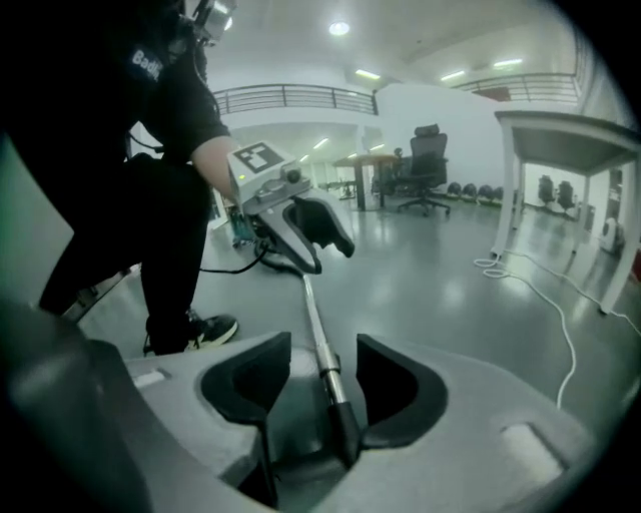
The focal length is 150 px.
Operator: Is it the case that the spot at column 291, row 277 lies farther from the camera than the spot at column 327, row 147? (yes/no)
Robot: No.
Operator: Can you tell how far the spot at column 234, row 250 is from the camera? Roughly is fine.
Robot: ~1.3 m.
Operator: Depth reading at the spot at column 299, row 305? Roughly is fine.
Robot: ~0.5 m.
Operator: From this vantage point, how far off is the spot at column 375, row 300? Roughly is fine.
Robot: ~0.5 m.
